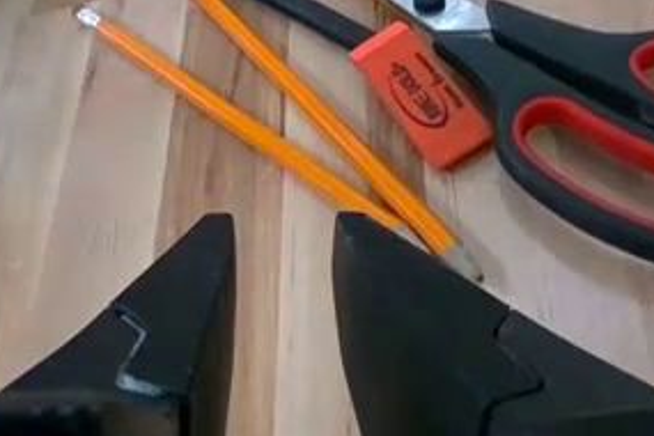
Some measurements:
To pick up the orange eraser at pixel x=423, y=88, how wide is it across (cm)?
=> 1.9cm
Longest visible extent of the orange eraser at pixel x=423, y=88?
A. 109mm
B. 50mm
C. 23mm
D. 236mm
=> B
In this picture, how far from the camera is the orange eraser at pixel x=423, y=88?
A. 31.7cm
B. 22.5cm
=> B
